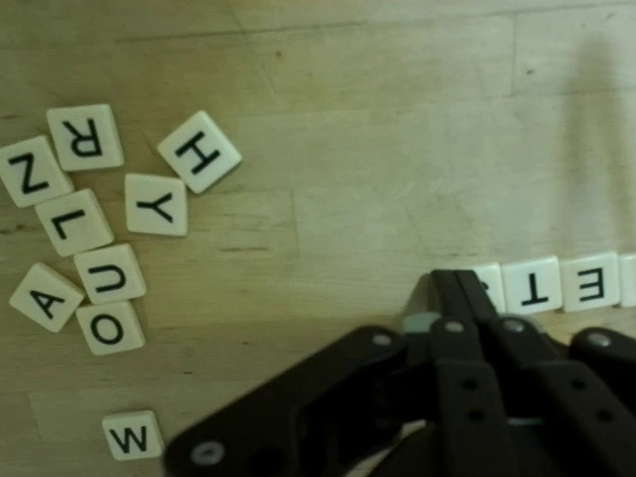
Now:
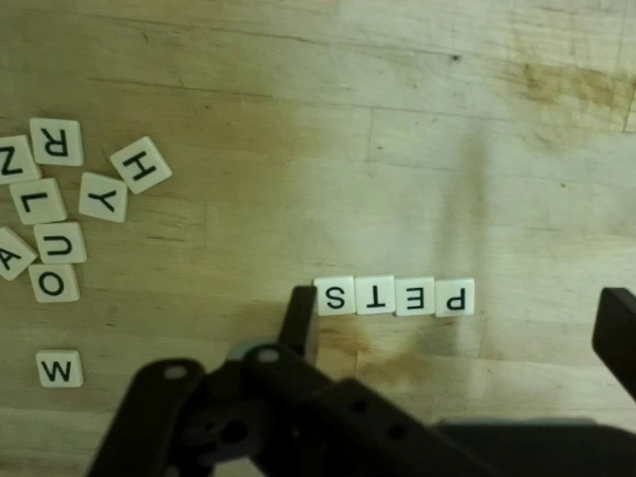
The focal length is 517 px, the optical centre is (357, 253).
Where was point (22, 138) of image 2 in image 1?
[41, 140]
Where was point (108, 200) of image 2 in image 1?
[163, 207]
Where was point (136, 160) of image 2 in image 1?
[193, 146]
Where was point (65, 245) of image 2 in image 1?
[116, 276]
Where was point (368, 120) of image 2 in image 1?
[509, 34]
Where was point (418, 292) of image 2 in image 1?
[595, 274]
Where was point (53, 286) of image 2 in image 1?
[110, 332]
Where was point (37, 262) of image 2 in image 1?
[85, 303]
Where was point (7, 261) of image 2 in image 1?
[48, 307]
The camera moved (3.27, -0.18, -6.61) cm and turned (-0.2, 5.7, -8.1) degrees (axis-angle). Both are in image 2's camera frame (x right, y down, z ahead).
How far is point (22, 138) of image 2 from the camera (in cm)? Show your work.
In image 1: (41, 140)
Lens distortion: small
Without the rotation = (41, 140) rotated by (0.2, -5.7, 8.1) degrees = (-13, 80)
Shift in y = 80 - 138 = -58 px
Pixels from centre = 80 - 253 = -173 px
Depth = (focal length * move down - pixels from centre * move ahead) / shift = (517 * (-0.18) - (-173) * (-6.61)) / (-58) = (-93.06 - 1143.53) / (-58) = -1236.59 / (-58) = 21.3 cm
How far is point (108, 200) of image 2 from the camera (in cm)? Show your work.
In image 1: (163, 207)
Lens distortion: small
Without the rotation = (163, 207) rotated by (0.2, -5.7, 8.1) degrees = (111, 171)
Shift in y = 171 - 200 = -29 px
Pixels from centre = 171 - 253 = -82 px
Depth = (focal length * move down - pixels from centre * move ahead) / shift = (517 * (-0.18) - (-82) * (-6.61)) / (-29) = (-93.06 - 542.02) / (-29) = -635.08 / (-29) = 21.9 cm
